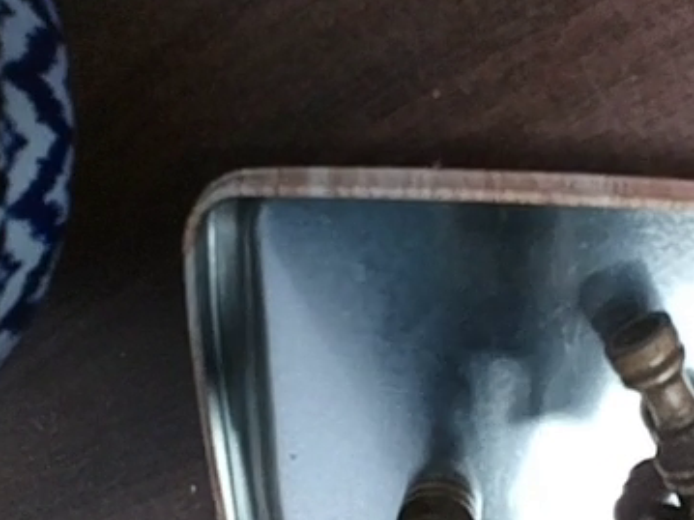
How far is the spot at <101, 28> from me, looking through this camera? 12.5 cm.
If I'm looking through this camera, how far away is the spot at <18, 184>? 7.9 cm.
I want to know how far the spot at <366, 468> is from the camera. 12.8 cm.
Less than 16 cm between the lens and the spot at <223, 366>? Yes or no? Yes.
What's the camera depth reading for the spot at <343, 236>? 11.9 cm.
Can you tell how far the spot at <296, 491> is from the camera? 13.3 cm.
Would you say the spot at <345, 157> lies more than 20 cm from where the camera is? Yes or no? No.
